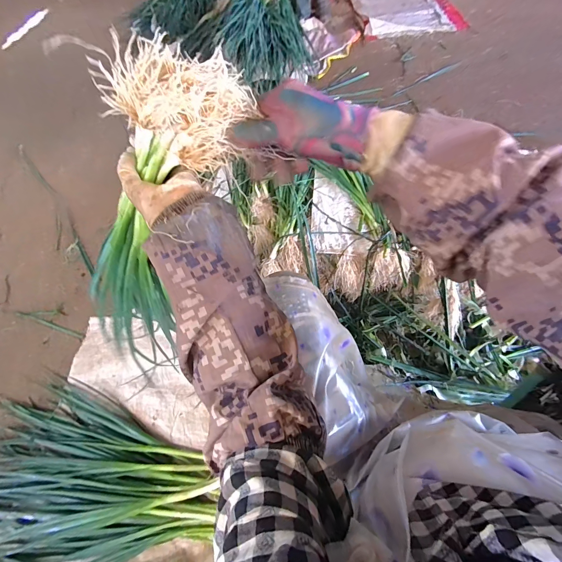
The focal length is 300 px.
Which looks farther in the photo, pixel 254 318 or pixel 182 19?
pixel 182 19

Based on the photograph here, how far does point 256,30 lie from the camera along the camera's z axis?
1.57m

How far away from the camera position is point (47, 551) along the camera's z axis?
0.64 m

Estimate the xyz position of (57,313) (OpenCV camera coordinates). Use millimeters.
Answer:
(-747, 108, 1006)

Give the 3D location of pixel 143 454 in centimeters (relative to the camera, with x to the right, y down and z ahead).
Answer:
(-34.1, 43.0, 74.4)

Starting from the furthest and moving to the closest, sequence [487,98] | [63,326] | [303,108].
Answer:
[487,98] → [63,326] → [303,108]

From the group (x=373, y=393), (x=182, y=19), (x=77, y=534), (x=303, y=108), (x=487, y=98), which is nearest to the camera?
(x=303, y=108)

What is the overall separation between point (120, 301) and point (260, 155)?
0.986 ft

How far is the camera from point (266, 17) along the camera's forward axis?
1696mm

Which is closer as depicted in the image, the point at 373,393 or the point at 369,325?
the point at 373,393

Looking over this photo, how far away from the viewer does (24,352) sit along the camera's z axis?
93.1 cm

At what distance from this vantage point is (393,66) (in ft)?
5.81

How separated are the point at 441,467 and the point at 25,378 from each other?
1089 millimetres

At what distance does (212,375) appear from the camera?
0.892 feet

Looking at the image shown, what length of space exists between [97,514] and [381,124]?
0.90m

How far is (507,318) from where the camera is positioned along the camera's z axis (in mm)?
249

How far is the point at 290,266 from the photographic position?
2.551 feet

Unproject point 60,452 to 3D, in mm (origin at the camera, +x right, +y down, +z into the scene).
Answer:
(-547, 426, 746)

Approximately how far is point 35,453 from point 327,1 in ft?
9.60

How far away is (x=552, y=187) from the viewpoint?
20.9 centimetres

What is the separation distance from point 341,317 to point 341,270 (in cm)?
13.5

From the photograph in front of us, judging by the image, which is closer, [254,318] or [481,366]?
[254,318]

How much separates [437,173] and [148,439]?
862 mm
